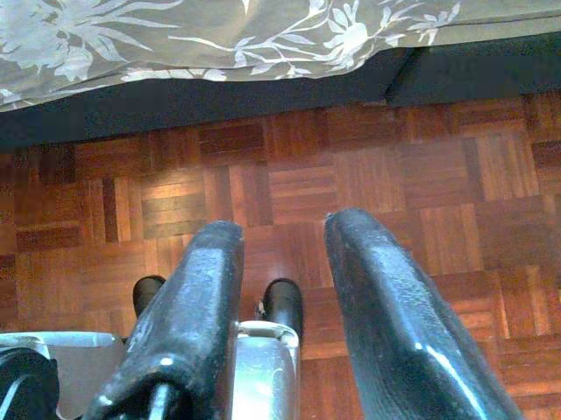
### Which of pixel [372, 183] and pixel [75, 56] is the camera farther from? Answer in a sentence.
In terms of distance to the camera, between pixel [372, 183] and pixel [75, 56] the larger belongs to pixel [372, 183].

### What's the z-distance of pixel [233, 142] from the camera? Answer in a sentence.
In this image, the depth of pixel [233, 142] is roughly 709mm.

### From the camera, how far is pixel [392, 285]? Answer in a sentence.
The depth at pixel [392, 285] is 62mm.

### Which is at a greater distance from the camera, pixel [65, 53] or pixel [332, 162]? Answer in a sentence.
As for pixel [65, 53] and pixel [332, 162], the farther away is pixel [332, 162].

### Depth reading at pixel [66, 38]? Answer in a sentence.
The depth of pixel [66, 38] is 401mm.

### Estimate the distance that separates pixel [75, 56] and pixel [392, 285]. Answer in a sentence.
The 3D distance between pixel [75, 56] and pixel [392, 285] comes to 501mm.

